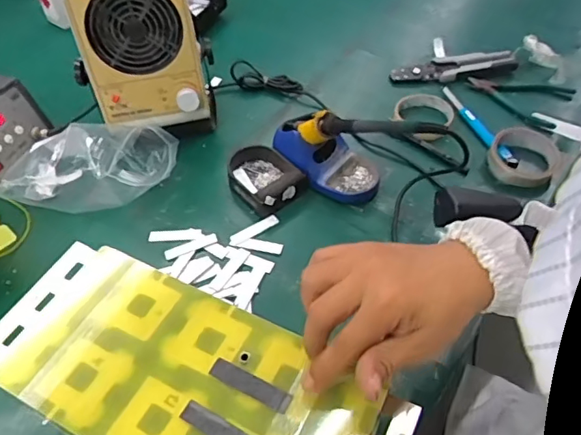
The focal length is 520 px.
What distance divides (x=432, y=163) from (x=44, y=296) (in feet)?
1.648

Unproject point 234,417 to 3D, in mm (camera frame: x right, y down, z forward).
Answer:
(-39, 140, 364)

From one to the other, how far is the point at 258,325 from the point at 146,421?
10.5cm

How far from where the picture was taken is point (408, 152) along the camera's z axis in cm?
71.9

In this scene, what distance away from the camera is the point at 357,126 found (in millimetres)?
607

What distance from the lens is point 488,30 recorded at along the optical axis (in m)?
0.951

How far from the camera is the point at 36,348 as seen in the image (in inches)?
15.94

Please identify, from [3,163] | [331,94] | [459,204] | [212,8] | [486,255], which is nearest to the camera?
[486,255]

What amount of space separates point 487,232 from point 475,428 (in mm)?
353

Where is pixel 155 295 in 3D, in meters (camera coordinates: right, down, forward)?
(-0.112, 0.065, 0.431)

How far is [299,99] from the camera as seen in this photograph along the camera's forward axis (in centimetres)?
79.5

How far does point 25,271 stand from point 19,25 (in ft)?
1.962

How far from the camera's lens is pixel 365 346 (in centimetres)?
34.2

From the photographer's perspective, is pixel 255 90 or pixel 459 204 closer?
pixel 459 204

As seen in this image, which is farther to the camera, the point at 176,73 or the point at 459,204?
the point at 176,73

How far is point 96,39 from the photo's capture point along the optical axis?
0.622 m

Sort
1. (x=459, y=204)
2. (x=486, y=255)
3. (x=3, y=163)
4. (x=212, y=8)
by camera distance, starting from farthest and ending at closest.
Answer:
(x=212, y=8) → (x=3, y=163) → (x=459, y=204) → (x=486, y=255)

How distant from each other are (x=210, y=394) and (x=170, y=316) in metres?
0.074

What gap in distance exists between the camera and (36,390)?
38.3 cm

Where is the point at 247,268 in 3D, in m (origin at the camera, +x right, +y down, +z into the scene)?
(-0.050, 0.060, 0.606)

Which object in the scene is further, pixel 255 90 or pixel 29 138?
pixel 255 90

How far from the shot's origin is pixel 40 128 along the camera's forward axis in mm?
727

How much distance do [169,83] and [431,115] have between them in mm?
373
